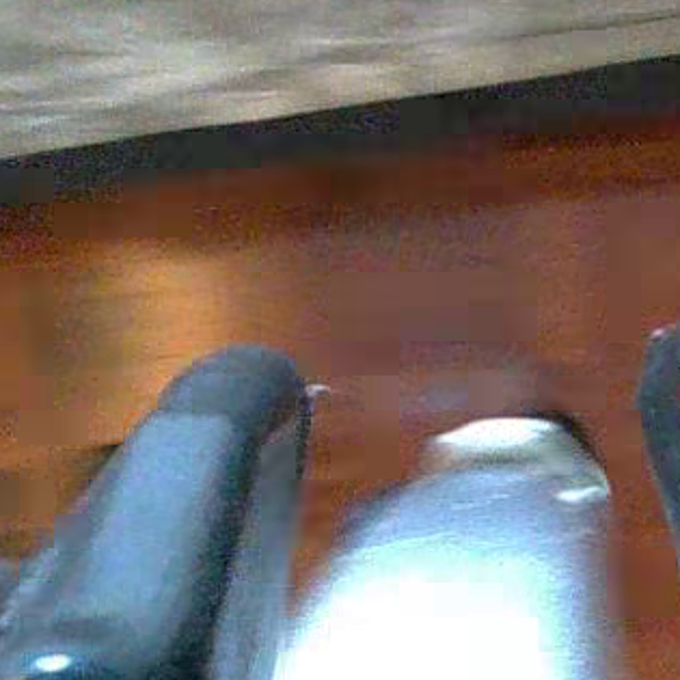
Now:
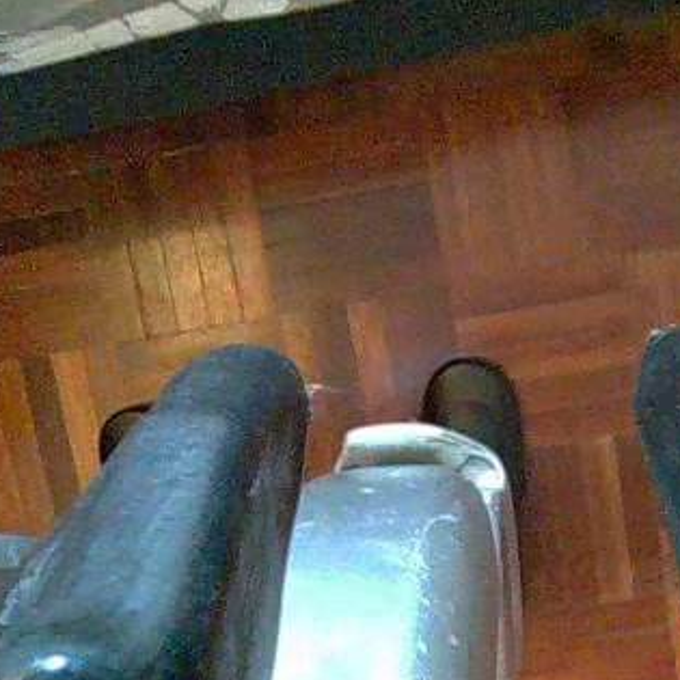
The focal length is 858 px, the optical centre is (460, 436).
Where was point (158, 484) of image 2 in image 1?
on the gripper
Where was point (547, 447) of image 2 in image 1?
hidden
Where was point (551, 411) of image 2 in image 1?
hidden
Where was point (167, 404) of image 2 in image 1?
on the gripper
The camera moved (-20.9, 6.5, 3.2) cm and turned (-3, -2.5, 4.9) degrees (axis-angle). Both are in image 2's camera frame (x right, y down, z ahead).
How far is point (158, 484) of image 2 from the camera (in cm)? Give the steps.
In image 1: it moves with the camera, so can't triangulate
Depth ≈ 6.5 cm
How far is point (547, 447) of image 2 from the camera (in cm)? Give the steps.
In image 1: hidden, so can't triangulate
Depth ≈ 68.2 cm
